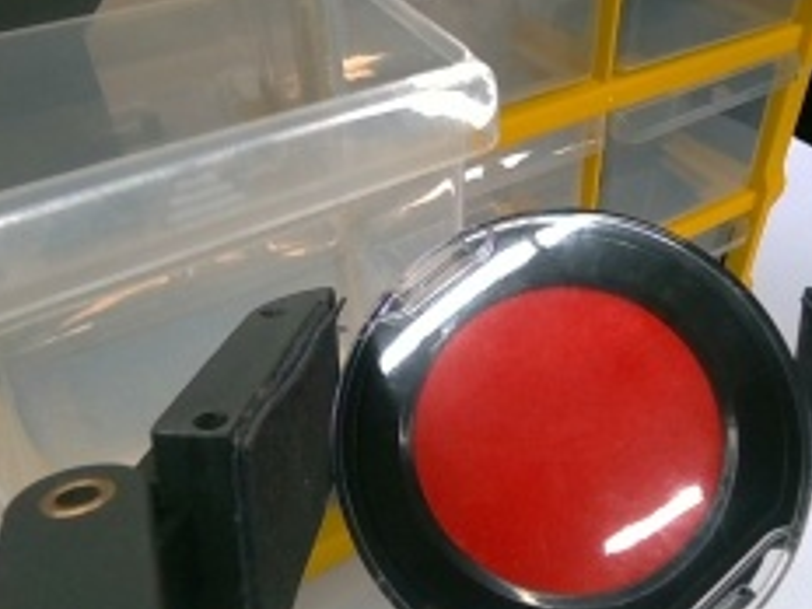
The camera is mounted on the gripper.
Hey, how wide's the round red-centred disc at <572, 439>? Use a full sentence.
Measured across, the round red-centred disc at <572, 439> comes to 3.4cm.
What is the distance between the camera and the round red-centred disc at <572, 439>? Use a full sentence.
The round red-centred disc at <572, 439> appears at a camera distance of 8.3cm.
